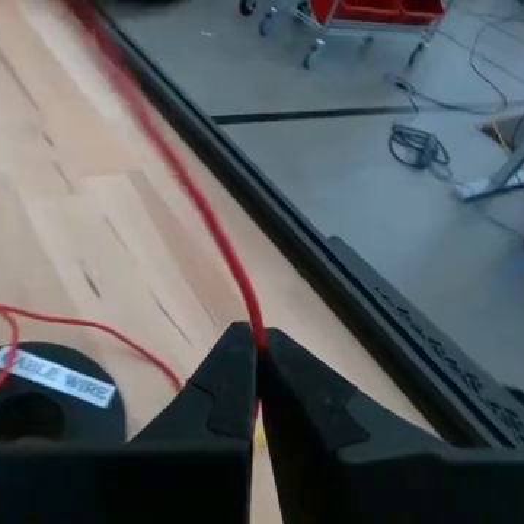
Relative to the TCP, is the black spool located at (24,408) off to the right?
No.

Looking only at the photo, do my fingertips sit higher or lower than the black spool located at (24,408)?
The fingertips are higher in the photo.

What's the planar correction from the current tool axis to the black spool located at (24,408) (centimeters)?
It's 7.7 centimeters to the left and 4.9 centimeters down in the gripper's frame.

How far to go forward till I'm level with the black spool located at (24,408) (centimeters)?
4.0 centimeters along the approach axis.

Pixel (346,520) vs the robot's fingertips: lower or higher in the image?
In the image, pixel (346,520) appears lower than the robot's fingertips.

